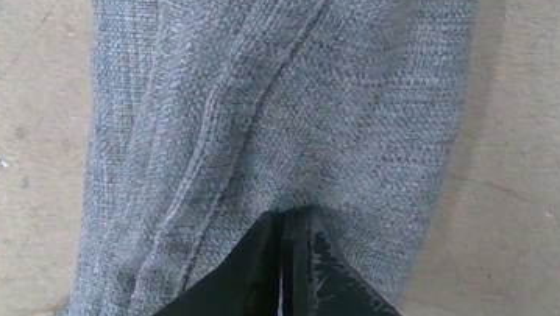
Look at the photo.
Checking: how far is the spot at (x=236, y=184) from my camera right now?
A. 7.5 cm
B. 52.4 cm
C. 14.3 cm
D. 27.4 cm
C

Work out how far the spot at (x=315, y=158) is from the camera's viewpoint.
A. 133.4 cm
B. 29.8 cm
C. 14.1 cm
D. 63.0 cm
C

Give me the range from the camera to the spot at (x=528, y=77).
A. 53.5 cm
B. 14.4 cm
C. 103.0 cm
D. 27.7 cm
B

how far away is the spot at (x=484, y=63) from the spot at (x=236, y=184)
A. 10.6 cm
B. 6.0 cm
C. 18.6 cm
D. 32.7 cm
B

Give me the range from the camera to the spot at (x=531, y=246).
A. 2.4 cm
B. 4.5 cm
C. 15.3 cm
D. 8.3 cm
C

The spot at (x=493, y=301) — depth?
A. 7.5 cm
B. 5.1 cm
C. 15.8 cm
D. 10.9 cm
C

